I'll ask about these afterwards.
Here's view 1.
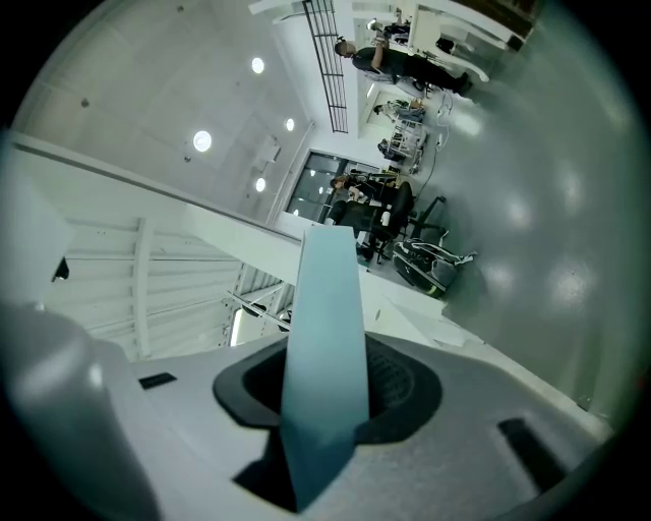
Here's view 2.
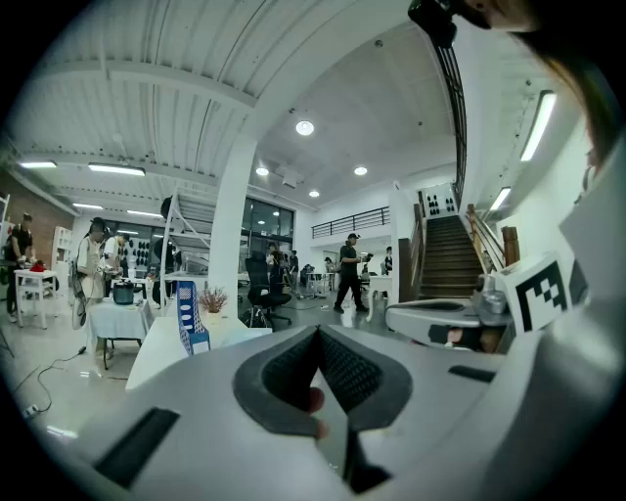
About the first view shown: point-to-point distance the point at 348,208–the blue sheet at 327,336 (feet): 6
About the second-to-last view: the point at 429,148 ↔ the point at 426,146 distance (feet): 1
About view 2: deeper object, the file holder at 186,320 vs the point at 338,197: point at 338,197
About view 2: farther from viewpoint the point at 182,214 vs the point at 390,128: point at 390,128
